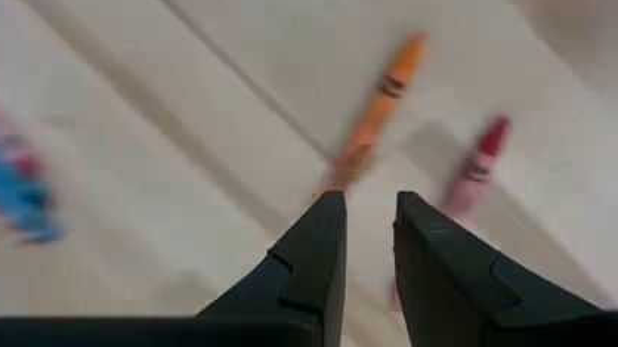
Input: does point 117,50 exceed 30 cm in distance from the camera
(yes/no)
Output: No.
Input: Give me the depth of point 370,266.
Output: ~20.7 cm.
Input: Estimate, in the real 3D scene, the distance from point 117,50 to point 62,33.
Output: ~2.5 cm.
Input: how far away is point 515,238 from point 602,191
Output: ~3.6 cm.
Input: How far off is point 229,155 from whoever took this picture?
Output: ~20.0 cm.
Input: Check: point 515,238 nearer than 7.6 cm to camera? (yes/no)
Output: No.
